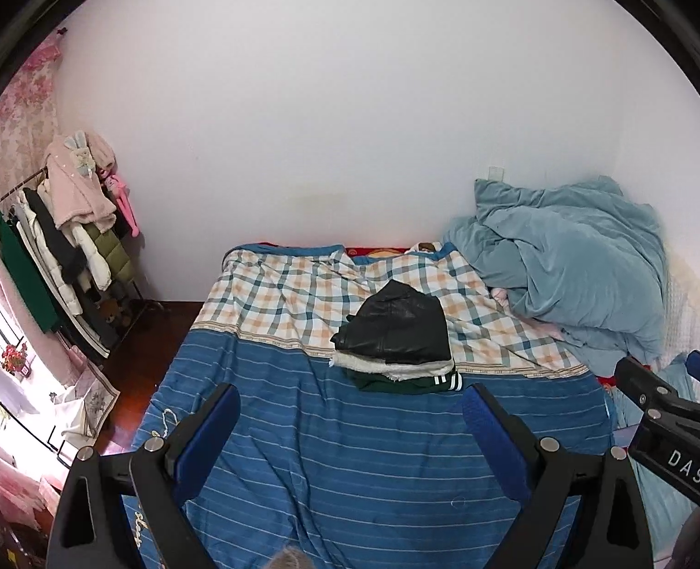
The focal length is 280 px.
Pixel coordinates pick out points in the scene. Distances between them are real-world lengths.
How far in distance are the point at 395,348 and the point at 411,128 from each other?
0.92m

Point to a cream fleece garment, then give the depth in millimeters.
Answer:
[394, 366], 689 millimeters

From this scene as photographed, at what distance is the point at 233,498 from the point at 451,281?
3.371 ft

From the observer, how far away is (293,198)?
1276mm

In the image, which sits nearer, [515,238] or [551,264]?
[551,264]

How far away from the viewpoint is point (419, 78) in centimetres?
91.3

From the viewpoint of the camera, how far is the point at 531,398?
681 millimetres

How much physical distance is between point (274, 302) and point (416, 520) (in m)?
0.88

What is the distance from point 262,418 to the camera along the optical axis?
688mm

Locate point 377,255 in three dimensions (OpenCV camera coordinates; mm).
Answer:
(126, -137, 1311)

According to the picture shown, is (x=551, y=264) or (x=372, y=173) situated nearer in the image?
(x=551, y=264)

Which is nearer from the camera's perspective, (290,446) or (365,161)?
(290,446)

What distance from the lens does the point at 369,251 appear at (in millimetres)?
1347

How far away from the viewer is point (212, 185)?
4.106 ft

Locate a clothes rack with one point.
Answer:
(67, 249)

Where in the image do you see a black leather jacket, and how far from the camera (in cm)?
(401, 325), 68.9 cm

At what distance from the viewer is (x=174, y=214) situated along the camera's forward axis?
53.00 inches

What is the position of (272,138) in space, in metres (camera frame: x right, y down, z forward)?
(-0.347, -0.660, 1.115)

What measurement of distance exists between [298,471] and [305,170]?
1.16 metres

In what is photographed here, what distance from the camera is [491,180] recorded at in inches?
44.61
